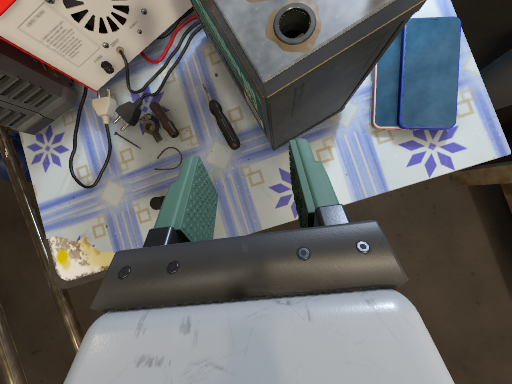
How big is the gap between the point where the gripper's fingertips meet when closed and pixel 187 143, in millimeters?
247

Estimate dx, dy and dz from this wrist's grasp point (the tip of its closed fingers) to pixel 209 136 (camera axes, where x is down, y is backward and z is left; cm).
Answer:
(-8.0, -20.4, 7.4)

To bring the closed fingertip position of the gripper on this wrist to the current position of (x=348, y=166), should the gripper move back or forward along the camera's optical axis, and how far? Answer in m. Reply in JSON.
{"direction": "forward", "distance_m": 0.176}

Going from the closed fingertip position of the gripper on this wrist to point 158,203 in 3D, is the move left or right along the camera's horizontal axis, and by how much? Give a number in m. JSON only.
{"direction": "left", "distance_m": 0.151}

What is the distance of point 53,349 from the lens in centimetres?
117.3

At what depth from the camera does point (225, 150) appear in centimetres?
33.0

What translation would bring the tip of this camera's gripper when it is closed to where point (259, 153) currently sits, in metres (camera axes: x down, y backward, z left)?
(-0.049, -0.193, -0.010)

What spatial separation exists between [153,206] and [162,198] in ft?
0.060

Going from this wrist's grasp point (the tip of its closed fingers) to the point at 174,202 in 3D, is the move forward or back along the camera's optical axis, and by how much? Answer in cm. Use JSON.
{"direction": "back", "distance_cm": 3.6}

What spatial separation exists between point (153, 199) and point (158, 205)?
13mm

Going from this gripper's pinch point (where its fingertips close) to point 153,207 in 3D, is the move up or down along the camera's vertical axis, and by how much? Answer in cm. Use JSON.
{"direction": "down", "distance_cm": 3.9}

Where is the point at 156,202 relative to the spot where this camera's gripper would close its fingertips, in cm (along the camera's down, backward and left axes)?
(3.1, -18.4, 15.5)

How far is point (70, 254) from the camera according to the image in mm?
362

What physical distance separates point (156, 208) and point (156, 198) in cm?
1.6

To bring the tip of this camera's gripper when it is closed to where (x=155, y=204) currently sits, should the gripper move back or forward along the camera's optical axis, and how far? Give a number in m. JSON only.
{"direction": "forward", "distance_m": 0.184}

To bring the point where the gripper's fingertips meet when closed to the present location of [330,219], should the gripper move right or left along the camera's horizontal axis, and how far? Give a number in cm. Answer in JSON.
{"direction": "right", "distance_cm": 3.2}

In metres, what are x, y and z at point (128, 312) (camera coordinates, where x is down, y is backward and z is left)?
(0.037, -0.060, 0.039)

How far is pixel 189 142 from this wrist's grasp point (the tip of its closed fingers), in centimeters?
24.5

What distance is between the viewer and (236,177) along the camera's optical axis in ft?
1.074

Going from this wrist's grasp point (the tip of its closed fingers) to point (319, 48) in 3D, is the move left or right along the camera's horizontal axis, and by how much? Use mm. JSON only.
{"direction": "right", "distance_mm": 43}
